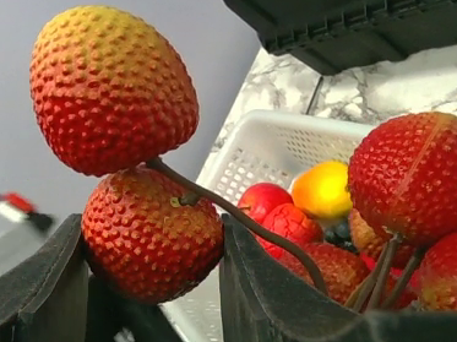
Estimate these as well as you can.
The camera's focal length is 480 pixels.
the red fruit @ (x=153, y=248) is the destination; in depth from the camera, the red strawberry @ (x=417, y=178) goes closer
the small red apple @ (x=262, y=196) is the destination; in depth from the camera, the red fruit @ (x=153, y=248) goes farther
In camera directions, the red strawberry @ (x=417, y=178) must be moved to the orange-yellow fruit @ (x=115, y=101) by 10 cm left, 2 cm up and 7 cm back.
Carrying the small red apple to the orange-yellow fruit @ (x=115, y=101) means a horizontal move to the left in the frame.
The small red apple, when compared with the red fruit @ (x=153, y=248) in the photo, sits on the right.
